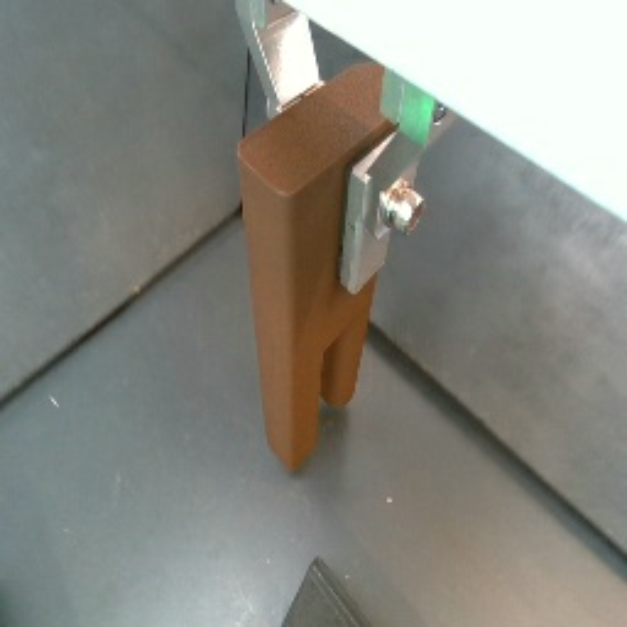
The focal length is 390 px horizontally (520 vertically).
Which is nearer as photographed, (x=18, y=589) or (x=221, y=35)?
(x=18, y=589)

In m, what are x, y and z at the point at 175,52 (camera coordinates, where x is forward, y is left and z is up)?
(0.310, 0.107, 0.161)

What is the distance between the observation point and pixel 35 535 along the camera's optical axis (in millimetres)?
220

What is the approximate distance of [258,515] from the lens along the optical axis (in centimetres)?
22.4

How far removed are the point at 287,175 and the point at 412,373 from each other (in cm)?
18.0

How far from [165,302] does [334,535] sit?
0.183 meters

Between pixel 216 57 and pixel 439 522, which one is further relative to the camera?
pixel 216 57

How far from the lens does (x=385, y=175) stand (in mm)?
129

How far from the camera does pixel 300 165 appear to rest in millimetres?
122

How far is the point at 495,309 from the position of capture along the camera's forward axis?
0.236 m

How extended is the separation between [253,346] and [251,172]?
17.0 cm

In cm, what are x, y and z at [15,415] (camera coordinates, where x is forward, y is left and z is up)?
(25.7, 19.6, -5.0)

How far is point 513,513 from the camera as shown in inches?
8.76

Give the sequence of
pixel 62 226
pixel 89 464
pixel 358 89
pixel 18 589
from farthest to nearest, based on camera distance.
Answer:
1. pixel 62 226
2. pixel 89 464
3. pixel 18 589
4. pixel 358 89

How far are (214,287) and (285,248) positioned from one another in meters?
0.190

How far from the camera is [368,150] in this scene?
0.130 meters

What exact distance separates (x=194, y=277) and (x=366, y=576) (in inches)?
8.20

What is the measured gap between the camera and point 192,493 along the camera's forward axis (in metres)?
0.231

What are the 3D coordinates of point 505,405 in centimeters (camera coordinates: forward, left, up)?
(23.1, -12.1, -4.1)

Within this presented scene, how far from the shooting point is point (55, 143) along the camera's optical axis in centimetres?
26.8

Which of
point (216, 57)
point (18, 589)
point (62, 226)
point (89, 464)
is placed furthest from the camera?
point (216, 57)

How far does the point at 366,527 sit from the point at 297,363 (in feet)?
0.327
